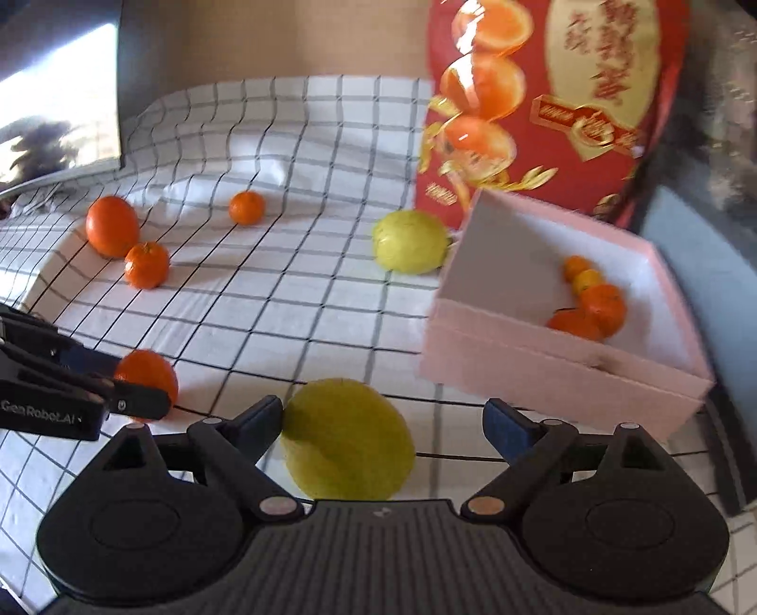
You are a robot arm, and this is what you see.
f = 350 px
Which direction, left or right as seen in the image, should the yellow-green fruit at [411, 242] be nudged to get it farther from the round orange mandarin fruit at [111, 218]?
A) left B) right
B
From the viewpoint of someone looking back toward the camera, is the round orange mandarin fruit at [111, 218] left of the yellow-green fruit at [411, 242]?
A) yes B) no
B
